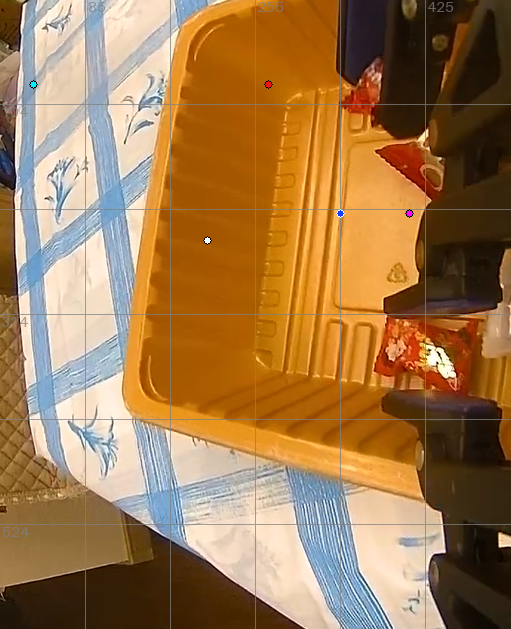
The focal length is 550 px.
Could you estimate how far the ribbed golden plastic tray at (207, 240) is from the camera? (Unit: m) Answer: 0.271
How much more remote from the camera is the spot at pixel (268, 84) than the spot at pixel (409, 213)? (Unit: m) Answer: 0.040
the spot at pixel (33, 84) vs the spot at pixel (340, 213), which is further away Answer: spot at pixel (33, 84)
